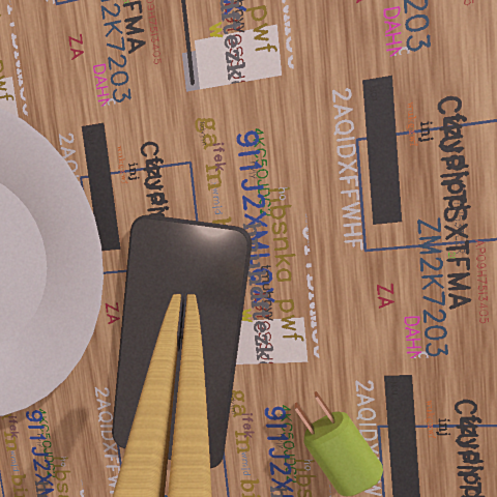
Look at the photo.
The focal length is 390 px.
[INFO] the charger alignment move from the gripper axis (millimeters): right: 78, down: 88
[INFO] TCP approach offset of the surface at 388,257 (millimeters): 43
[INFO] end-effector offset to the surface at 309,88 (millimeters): right: 62, up: 71, forward: 87
